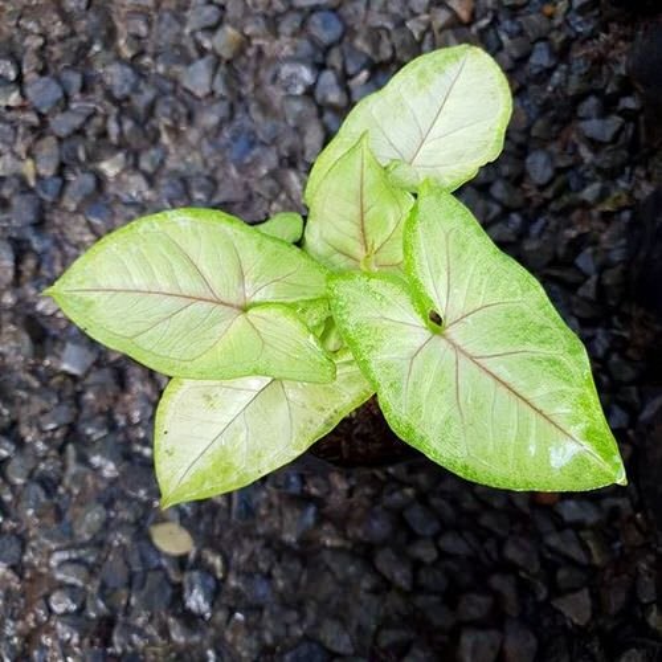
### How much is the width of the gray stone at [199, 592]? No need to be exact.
12 mm

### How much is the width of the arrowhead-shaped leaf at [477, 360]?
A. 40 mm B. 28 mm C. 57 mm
C

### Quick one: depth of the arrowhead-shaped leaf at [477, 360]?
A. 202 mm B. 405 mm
B

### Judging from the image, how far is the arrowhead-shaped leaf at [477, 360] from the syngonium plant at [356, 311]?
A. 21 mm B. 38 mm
B

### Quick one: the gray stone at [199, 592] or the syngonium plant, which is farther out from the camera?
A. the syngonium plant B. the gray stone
B

